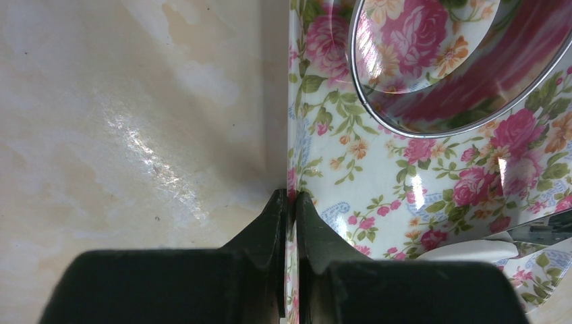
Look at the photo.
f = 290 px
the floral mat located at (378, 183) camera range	152 mm
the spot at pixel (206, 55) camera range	113 mm
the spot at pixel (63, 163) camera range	121 mm
